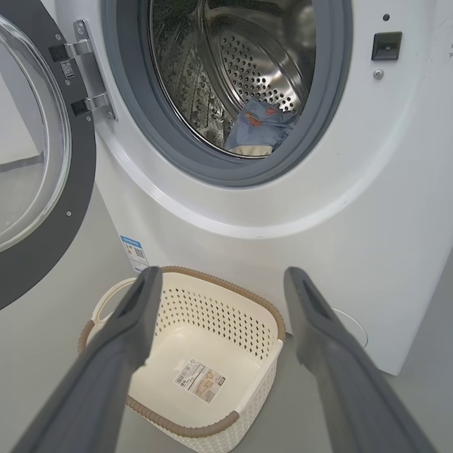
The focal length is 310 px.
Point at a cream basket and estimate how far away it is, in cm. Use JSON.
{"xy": [220, 329], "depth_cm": 56.9}
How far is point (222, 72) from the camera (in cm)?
66.8
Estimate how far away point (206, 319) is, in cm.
58.1
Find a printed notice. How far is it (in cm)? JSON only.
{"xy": [201, 379], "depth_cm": 51.3}
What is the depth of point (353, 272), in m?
0.39
